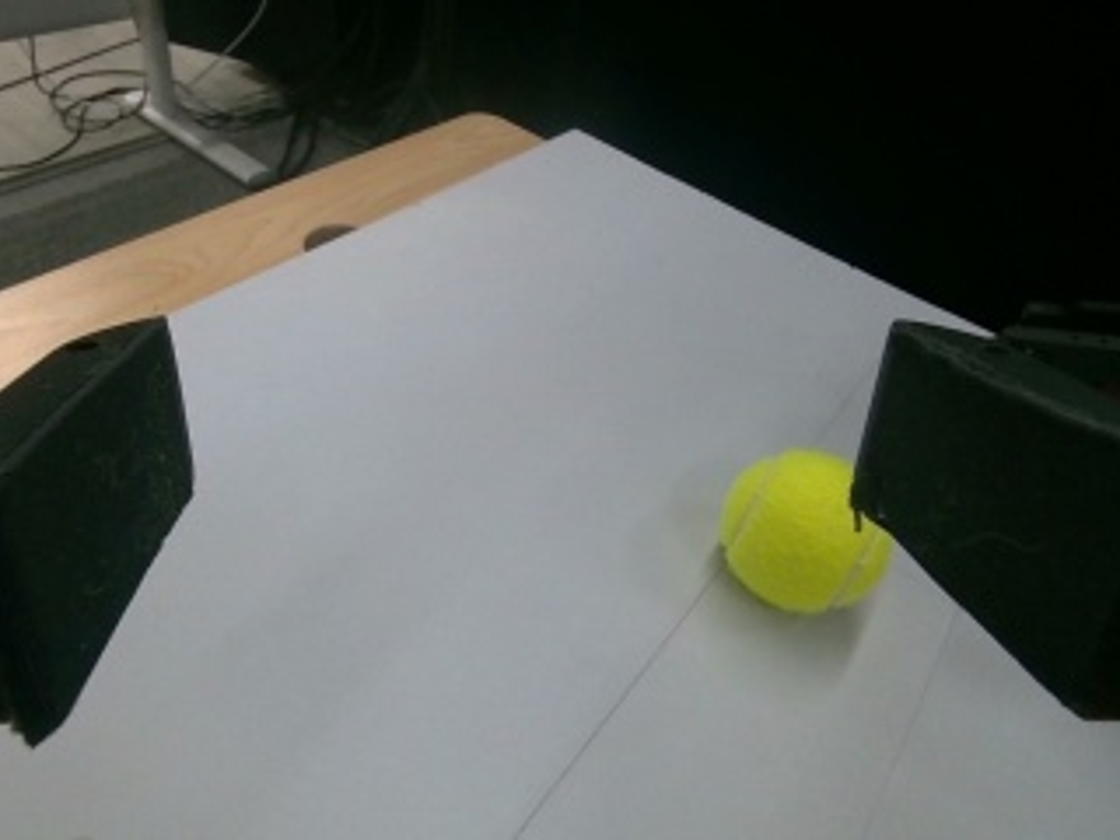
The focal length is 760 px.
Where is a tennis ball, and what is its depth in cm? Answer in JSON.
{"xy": [806, 551], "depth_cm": 29.1}
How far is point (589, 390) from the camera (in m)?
0.413
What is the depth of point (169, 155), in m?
1.871
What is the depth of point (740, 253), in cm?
54.7
